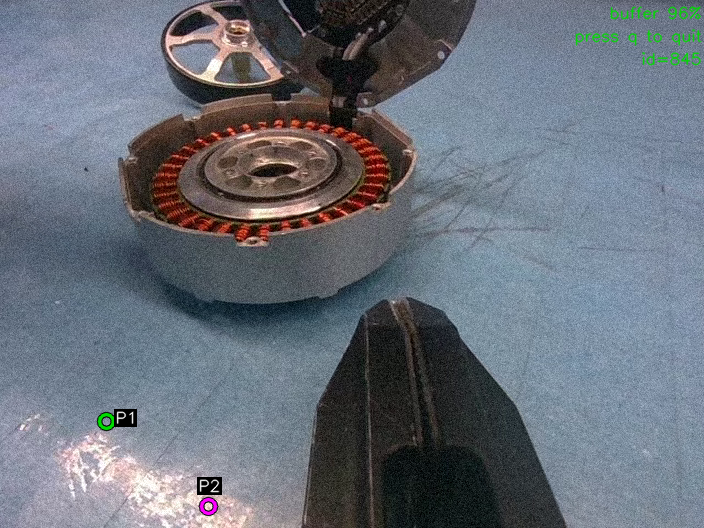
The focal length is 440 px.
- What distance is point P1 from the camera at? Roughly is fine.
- 114 millimeters.
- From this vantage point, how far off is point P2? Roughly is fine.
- 99 millimeters.
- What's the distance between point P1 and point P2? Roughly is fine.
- 37 millimeters.
